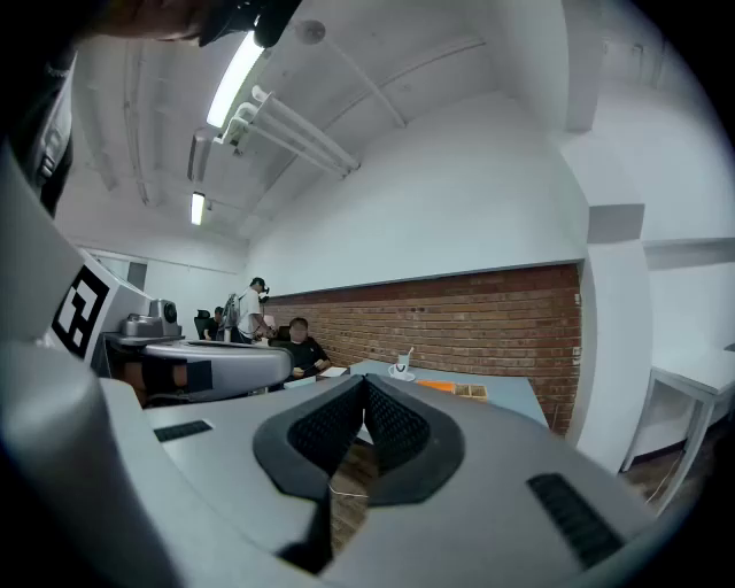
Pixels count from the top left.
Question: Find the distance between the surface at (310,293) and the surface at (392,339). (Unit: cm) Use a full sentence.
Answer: The straight-line distance between the surface at (310,293) and the surface at (392,339) is 121.3 cm.

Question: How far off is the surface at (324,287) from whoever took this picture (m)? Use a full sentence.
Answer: The distance between the lens and the surface at (324,287) is 1.777 m.

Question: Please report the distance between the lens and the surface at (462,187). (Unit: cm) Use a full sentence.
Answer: In this image, the depth of the surface at (462,187) is roughly 100.6 cm.

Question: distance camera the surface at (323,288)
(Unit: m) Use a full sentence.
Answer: Along the camera's viewing axis, the surface at (323,288) is 1.776 m out.

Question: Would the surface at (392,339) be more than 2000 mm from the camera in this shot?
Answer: No.

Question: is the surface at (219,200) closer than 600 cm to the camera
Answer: Yes.

